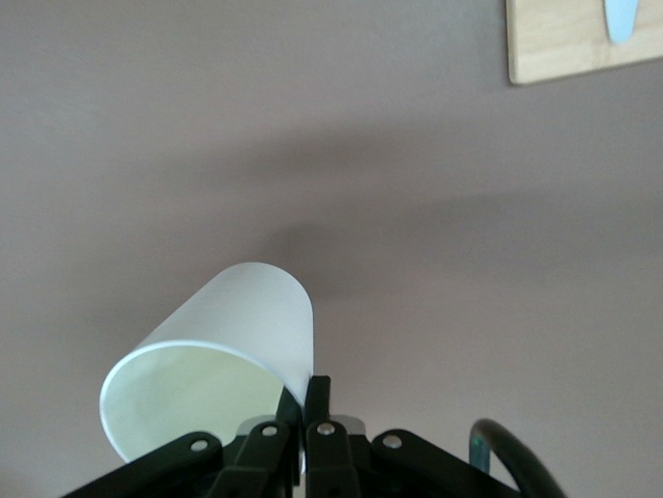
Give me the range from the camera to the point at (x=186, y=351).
approx. 18.0 centimeters
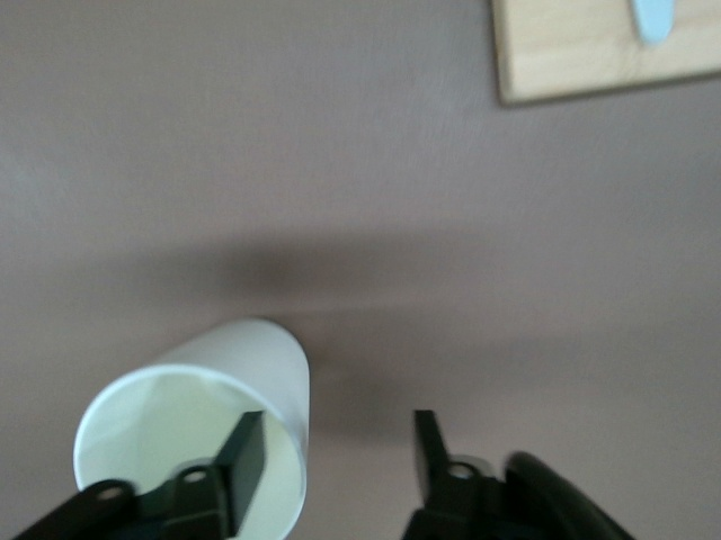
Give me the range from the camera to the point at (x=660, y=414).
approx. 22.3 centimeters
